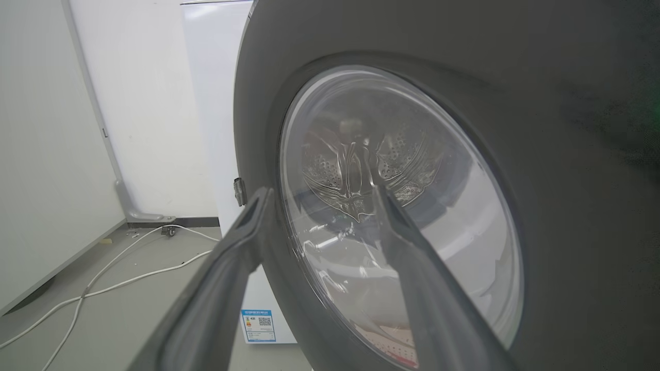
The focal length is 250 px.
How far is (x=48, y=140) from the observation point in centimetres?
79.4

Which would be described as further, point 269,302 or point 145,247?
point 145,247

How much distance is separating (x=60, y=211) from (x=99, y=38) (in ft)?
2.04

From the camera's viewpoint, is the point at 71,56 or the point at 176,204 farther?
the point at 176,204

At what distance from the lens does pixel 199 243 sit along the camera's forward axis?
1.07 metres

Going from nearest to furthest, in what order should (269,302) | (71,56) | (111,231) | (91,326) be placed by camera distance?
(269,302) < (91,326) < (71,56) < (111,231)

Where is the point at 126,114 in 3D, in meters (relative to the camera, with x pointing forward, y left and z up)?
(0.978, 0.785, 0.251)

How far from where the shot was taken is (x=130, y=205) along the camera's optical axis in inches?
44.22

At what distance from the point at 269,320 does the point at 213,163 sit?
38.3 centimetres

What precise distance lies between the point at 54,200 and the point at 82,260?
12.16 inches

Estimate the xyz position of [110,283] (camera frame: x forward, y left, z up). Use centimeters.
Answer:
(86.5, 75.5, -36.8)

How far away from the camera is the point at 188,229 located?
111.4 cm

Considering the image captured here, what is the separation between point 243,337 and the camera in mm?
644

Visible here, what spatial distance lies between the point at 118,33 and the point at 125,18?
0.190 ft

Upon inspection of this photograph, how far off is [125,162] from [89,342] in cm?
68.5

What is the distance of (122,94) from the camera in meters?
0.95

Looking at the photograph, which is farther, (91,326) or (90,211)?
(90,211)

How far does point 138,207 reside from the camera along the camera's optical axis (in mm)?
1138

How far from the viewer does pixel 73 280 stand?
88.1 centimetres

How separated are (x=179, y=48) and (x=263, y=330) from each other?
93.8 cm

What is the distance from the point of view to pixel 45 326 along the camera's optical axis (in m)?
0.70

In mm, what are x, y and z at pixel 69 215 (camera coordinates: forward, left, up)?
(872, 913, -130)

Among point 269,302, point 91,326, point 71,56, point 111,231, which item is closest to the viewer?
point 269,302
